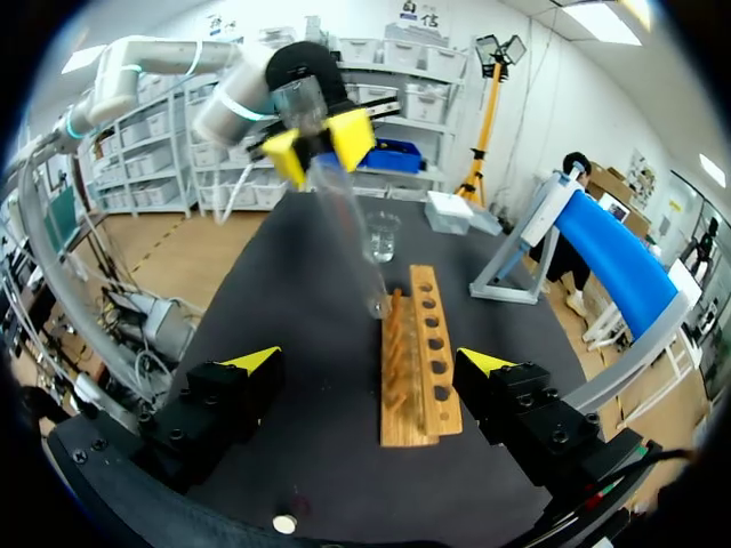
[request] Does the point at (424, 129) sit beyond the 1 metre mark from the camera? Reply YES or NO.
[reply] YES
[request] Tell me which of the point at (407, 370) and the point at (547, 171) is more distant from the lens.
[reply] It's the point at (547, 171).
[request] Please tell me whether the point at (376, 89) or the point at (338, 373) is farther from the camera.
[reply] I'd go with the point at (376, 89).
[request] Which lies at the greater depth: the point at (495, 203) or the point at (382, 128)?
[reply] My answer is the point at (495, 203).
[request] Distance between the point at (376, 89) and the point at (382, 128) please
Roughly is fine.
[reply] Around 0.7 metres.
